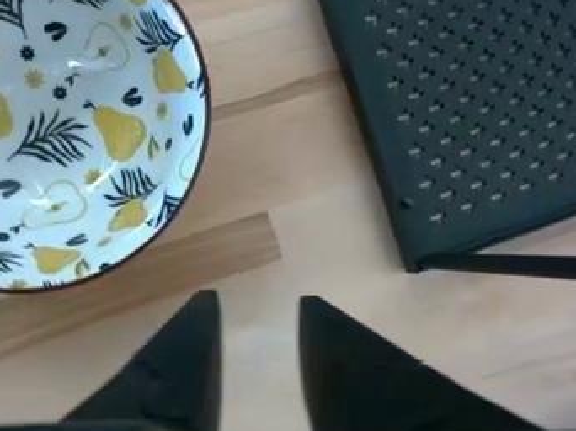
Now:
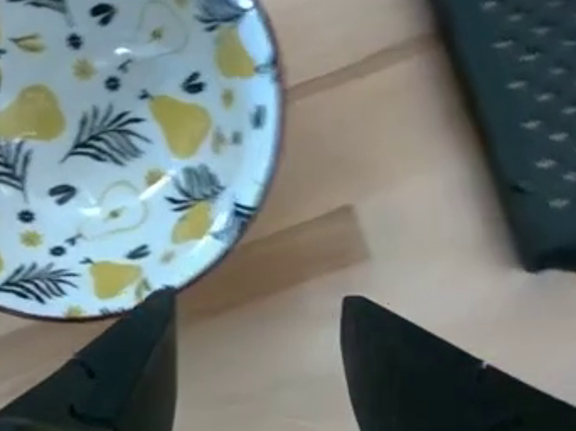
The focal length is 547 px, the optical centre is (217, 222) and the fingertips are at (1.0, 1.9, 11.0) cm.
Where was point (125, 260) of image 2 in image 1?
[64, 246]
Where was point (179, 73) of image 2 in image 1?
[120, 87]
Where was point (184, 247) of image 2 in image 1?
[120, 233]
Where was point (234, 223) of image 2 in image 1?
[164, 211]
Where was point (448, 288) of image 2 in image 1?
[346, 286]
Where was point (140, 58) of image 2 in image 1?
[87, 71]
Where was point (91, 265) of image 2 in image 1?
[33, 249]
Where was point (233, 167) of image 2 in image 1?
[165, 168]
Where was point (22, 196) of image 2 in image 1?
out of view
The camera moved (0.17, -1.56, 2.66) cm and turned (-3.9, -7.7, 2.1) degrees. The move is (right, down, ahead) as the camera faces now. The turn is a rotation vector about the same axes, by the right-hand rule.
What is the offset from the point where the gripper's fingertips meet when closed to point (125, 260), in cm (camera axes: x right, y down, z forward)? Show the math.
Same point in image 1: (64, 246)
Lens distortion: small
Corrected for the turn = (64, 246) rotated by (3.9, 7.7, -2.1) degrees = (141, 213)
Disparity in y = 213 - 260 = -47 px
Pixels from centre = 213 - 222 = -9 px
Depth = (focal length · move down - pixels from centre · move ahead) / disparity = (547 · (-1.56) - (-9) · 2.66) / (-47) = (-853.32 - (-23.94)) / (-47) = -829.38 / (-47) = 17.6 cm
Right of the camera = (x - centre x) · depth / focal length = (125 - 217) · 17.6 / 547 = -3.0 cm
Down from the camera = (y - centre y) · depth / focal length = (260 - 222) · 17.6 / 547 = 1.2 cm
Offset = (right, down, depth) - fingertips = (-3.0, 1.2, 17.6) - (1.0, 1.9, 11.0) = (-4.0, -0.7, 6.6) cm
Would the fingertips close on that exact spot? no
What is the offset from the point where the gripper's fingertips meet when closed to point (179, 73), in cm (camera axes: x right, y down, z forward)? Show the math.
Same point in image 1: (120, 87)
Lens distortion: small
Corrected for the turn = (120, 87) rotated by (3.9, 7.7, -2.1) degrees = (188, 51)
Disparity in y = 51 - 73 = -22 px
Pixels from centre = 51 - 222 = -171 px
Depth = (focal length · move down - pixels from centre · move ahead) / disparity = (547 · (-1.56) - (-171) · 2.66) / (-22) = (-853.32 - (-454.86)) / (-22) = -398.46 / (-22) = 18.1 cm
Right of the camera = (x - centre x) · depth / focal length = (179 - 217) · 18.1 / 547 = -1.3 cm
Down from the camera = (y - centre y) · depth / focal length = (73 - 222) · 18.1 / 547 = -4.9 cm
Offset = (right, down, depth) - fingertips = (-1.3, -4.9, 18.1) - (1.0, 1.9, 11.0) = (-2.3, -6.8, 7.1) cm
Would the fingertips close on that exact spot? no
